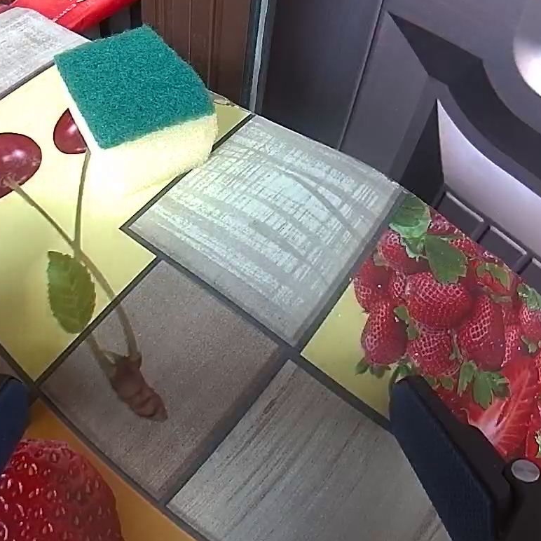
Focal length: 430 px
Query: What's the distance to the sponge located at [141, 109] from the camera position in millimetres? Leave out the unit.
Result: 129
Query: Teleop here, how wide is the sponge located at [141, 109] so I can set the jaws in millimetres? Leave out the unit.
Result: 42
